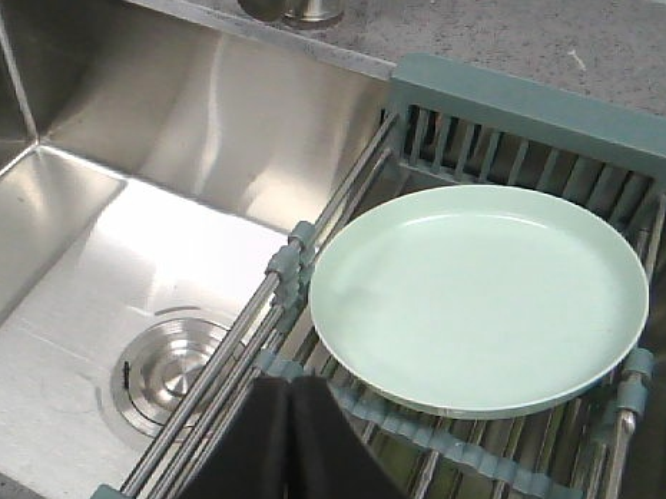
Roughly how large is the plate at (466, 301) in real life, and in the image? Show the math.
Real size ~ 17.7 cm
Edge pixels: (310, 301), (648, 301)
Size in the image = 648 - 310 = 338 px
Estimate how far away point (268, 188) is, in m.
0.613
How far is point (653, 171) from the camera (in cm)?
43.0
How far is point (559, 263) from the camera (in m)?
0.424
